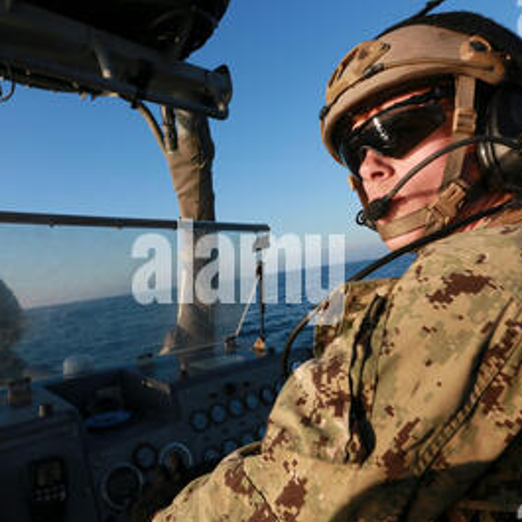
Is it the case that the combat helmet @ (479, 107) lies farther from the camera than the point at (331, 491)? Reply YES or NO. YES
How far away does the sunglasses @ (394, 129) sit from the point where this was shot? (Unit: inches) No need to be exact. It's roughly 17 inches from the lens.
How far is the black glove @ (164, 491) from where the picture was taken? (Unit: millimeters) It's roughly 486 millimeters from the lens.
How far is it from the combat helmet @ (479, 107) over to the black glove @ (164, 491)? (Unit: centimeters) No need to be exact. approx 53 centimeters
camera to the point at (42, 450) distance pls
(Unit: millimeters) About 583 millimeters from the camera.
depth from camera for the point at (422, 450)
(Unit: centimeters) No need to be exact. About 27 centimeters.
